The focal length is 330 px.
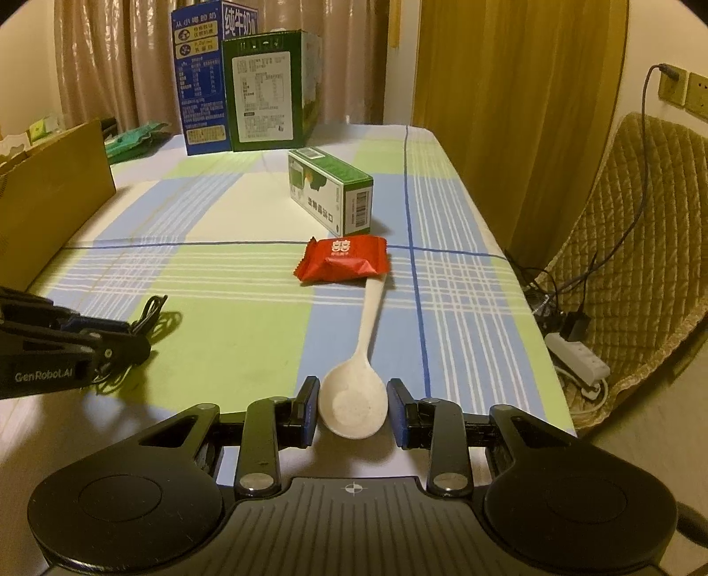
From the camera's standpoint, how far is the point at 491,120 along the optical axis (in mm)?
586

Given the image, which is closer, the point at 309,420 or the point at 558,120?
the point at 309,420

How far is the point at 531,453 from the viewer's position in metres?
0.06

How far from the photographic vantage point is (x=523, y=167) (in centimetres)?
65.7

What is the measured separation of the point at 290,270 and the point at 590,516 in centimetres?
25.6

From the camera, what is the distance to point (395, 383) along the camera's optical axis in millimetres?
130

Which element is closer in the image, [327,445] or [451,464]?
[451,464]

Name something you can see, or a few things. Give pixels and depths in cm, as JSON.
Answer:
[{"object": "red packet", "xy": [343, 265], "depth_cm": 24.6}, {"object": "white spoon", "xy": [354, 406], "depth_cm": 15.0}]

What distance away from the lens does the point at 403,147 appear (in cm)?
50.6

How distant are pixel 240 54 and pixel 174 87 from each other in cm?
127.7

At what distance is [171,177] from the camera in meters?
0.43

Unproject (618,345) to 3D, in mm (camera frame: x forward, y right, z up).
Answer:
(492, 520, -75)

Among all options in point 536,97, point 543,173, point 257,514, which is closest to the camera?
point 257,514

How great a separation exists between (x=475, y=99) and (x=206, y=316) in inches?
25.92

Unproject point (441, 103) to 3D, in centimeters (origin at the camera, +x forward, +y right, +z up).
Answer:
(57.3, 18.3, 41.8)

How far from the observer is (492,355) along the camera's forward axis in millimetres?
204

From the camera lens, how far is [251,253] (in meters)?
0.28

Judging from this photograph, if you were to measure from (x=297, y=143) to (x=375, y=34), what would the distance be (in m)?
1.04
